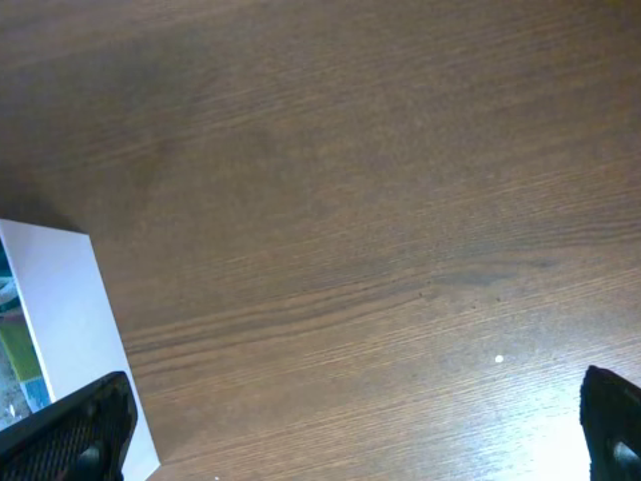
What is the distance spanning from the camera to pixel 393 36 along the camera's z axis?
0.356 metres

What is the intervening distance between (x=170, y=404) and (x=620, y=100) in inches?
17.07

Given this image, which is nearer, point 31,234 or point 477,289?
point 31,234

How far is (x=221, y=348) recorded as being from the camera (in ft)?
1.117

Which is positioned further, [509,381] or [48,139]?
[48,139]

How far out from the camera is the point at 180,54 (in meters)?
0.364

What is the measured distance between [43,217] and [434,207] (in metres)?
0.314

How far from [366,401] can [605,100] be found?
0.309 metres

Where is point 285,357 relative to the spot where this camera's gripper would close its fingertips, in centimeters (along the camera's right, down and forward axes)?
(-3.1, 5.6, 24.2)

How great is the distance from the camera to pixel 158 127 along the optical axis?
14.16 inches

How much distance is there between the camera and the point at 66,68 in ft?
1.211

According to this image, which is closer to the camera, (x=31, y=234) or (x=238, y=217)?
(x=31, y=234)

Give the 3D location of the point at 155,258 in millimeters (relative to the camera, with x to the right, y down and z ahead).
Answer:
(-130, 14, 350)

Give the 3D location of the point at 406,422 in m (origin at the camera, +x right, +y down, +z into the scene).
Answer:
(0.066, 0.139, 0.327)

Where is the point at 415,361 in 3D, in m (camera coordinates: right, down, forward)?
(0.074, 0.093, 0.330)

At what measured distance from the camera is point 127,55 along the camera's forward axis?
36.7 centimetres

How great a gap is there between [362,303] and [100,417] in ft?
0.866

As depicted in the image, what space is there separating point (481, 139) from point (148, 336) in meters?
0.306

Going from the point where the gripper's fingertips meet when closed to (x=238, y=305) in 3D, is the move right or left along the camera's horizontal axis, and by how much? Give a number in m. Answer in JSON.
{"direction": "left", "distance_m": 0.068}

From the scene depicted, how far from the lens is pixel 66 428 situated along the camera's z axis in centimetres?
7.5

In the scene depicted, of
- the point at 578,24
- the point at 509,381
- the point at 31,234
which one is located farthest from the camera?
the point at 578,24

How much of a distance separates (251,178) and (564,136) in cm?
25.5

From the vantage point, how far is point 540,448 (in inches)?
12.55

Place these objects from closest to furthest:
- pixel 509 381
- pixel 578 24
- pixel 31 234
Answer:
pixel 31 234
pixel 509 381
pixel 578 24

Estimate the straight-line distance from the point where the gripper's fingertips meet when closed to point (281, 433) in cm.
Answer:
26.5

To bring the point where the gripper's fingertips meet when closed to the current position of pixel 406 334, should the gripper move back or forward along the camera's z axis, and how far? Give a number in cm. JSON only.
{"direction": "forward", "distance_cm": 23.8}

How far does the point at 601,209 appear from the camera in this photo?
33.2cm
